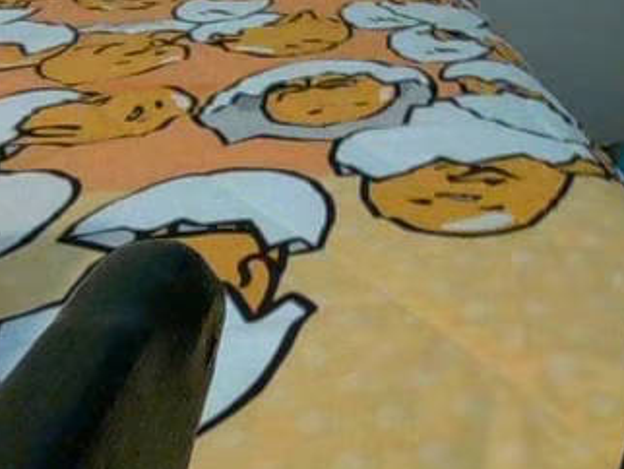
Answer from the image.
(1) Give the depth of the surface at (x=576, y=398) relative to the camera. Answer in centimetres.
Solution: 32.7
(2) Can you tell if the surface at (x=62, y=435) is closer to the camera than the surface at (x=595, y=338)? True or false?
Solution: True.
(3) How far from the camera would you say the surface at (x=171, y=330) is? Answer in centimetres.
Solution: 8.5
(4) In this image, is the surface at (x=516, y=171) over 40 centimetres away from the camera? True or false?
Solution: True.
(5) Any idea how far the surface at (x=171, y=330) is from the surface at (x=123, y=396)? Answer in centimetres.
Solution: 1.4
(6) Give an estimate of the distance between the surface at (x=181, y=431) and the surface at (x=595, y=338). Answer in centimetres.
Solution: 31.1
